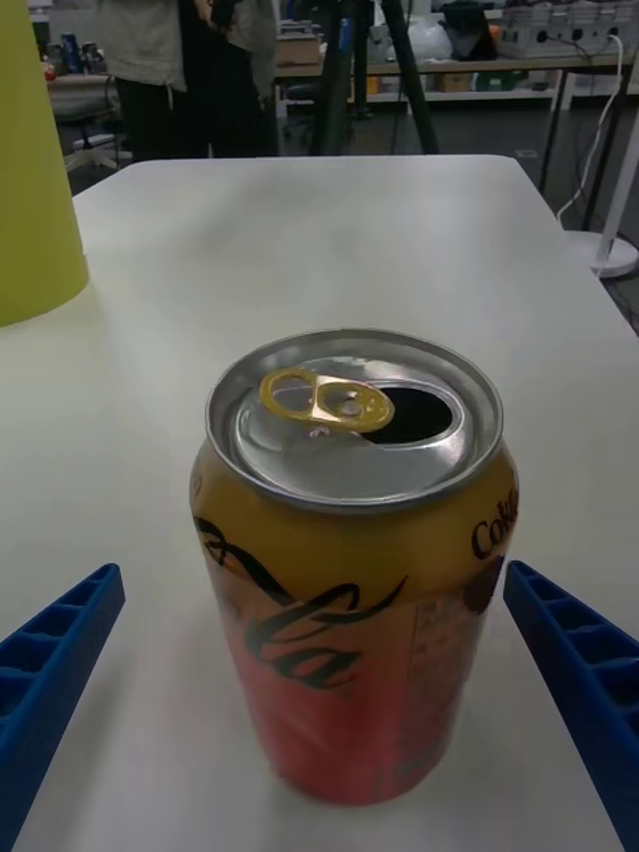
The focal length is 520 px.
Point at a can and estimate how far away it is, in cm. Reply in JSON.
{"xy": [352, 573], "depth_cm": 8.3}
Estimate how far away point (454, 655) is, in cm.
10.5
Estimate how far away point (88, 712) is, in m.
0.174
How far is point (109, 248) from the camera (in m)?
0.535
